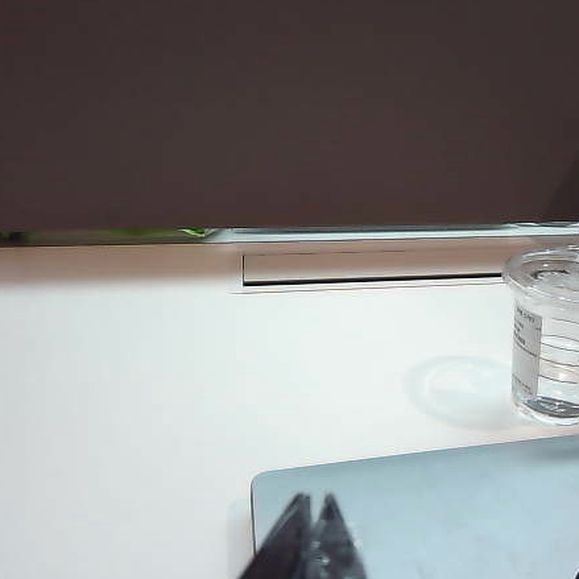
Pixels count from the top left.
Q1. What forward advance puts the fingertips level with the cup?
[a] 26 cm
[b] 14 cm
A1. a

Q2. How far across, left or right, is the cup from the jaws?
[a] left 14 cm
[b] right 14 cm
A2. b

